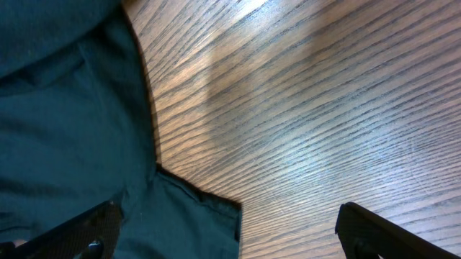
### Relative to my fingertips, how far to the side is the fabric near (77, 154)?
Left: 136 millimeters

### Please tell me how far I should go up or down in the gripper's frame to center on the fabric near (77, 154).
Down: 36 millimeters

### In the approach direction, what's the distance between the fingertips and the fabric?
Around 107 millimeters

